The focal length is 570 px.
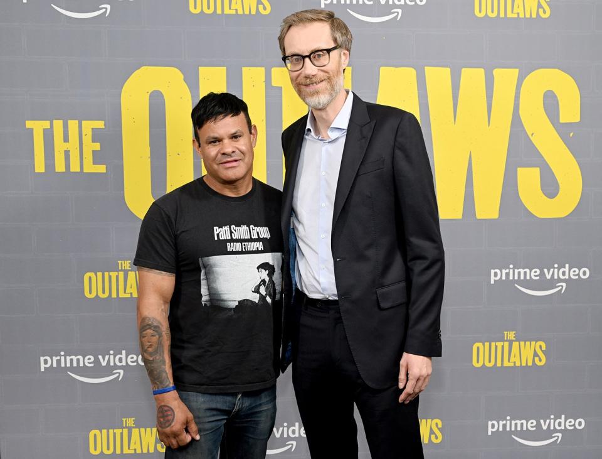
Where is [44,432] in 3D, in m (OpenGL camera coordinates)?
(-1.17, -0.93, -2.62)

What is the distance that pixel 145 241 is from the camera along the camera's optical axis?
64.1 inches

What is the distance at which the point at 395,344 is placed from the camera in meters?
1.62

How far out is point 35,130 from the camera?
2.52 metres

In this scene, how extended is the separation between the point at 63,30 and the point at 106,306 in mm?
1228

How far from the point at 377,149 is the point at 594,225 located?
162 cm

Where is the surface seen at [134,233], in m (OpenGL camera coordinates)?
(-0.75, -0.02, -2.58)

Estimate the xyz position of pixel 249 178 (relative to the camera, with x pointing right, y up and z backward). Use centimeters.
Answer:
(-16, 16, -177)

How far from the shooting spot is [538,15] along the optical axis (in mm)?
2605

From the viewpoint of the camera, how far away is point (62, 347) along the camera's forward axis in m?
2.60

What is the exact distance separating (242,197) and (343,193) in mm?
336

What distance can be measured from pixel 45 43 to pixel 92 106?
0.33m

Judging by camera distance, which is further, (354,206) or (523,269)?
(523,269)

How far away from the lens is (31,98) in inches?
99.0

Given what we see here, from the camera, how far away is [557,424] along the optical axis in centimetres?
278

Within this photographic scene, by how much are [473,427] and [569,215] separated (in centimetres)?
110

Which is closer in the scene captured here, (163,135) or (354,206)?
(354,206)

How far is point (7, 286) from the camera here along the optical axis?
8.38 feet

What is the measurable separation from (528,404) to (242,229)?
1861 mm

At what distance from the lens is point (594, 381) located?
2756 mm
